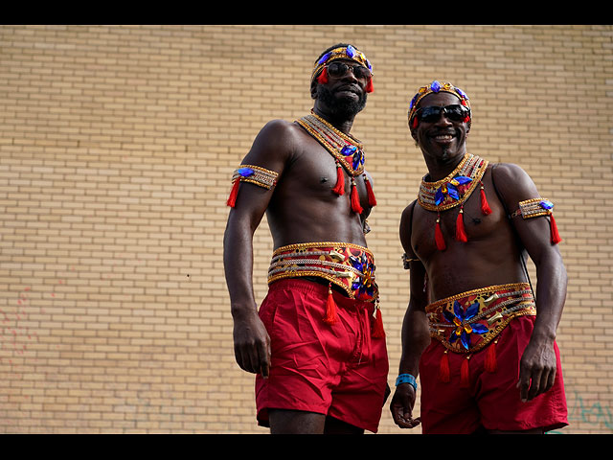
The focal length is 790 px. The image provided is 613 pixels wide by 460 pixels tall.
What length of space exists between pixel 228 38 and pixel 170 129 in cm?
124

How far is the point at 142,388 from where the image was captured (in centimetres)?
773

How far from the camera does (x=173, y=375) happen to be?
777 cm

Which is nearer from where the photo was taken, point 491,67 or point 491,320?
point 491,320

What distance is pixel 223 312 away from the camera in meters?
7.94

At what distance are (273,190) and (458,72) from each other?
18.2 ft

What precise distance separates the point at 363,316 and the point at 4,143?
5.74m

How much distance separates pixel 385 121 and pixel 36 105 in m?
3.72

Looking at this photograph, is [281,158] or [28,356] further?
[28,356]

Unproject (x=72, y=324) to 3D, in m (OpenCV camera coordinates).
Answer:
(-2.32, 0.93, 7.80)

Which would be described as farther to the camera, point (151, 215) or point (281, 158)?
point (151, 215)

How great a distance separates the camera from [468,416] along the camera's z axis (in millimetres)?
3932

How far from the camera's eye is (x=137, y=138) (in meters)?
8.33

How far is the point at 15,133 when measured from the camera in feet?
27.1

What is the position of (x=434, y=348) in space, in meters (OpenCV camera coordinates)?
(0.66, 0.61, 4.09)

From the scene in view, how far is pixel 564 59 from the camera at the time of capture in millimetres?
8781

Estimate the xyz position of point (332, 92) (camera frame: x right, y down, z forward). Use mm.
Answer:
(137, -715, 4102)

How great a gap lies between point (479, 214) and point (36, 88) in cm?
594

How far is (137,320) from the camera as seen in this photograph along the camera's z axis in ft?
25.8

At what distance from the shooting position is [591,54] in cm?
880

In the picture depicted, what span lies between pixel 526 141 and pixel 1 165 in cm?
559
